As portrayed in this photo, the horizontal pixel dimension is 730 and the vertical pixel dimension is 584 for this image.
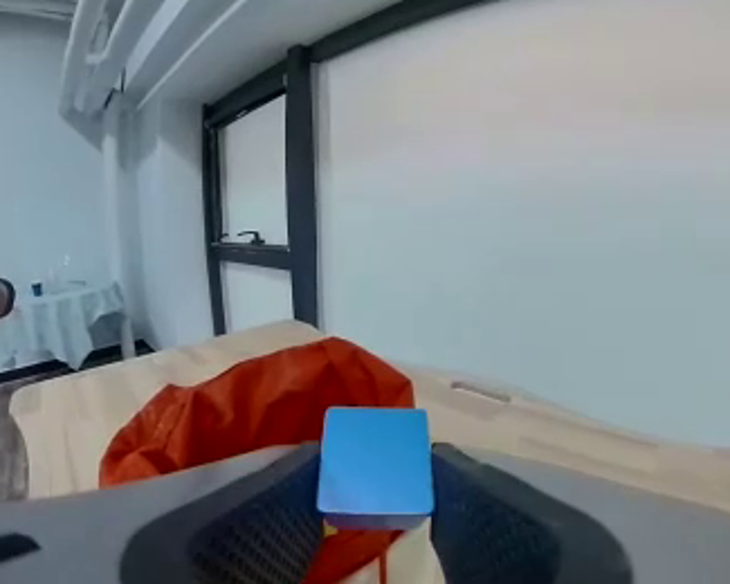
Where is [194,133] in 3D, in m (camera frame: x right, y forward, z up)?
(-1.059, 1.854, 0.967)

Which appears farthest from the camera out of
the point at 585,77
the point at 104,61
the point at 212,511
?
the point at 104,61

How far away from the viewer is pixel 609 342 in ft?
2.445

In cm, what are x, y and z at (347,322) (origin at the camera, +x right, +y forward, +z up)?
(-7.4, 138.7, -12.5)

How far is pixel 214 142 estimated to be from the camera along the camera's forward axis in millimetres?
1869

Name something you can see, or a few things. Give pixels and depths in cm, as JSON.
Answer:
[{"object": "blue block", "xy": [376, 463], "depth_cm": 10.0}]

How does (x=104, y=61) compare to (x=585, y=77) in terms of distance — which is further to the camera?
(x=104, y=61)

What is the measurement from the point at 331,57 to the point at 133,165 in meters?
1.906

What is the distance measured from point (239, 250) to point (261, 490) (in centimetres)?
187.1

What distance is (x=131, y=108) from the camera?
2.074 m

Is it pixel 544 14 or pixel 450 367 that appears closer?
pixel 544 14

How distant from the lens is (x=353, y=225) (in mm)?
1271

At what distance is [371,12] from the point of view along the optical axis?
3.131 feet

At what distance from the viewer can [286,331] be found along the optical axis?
987 mm

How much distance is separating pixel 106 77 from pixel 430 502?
2.485 metres

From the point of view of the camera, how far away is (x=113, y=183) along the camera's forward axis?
2.099 m

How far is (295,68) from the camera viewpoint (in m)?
1.218

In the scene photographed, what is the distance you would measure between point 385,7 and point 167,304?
6.614 ft
